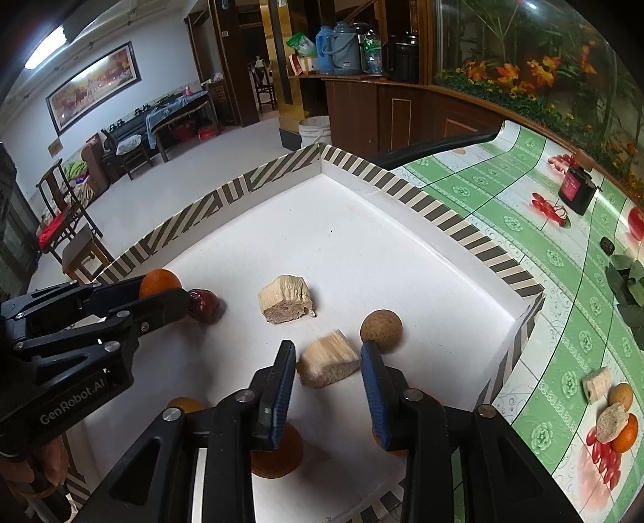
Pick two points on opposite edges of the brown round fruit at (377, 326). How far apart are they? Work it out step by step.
True size ≈ 2.3 cm
Endpoints: (364, 318), (401, 340)
Size in the image = √((401 - 364)² + (340 - 318)²) = 43 px
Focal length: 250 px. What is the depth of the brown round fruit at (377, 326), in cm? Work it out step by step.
Distance = focal length · true size / size in the image = 250 · 2.3 / 43 = 13.4 cm
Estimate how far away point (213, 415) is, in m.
0.066
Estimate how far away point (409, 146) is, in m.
0.286
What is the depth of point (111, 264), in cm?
14.1
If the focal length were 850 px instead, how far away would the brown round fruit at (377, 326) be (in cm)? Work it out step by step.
Distance = focal length · true size / size in the image = 850 · 2.3 / 43 = 45.5 cm
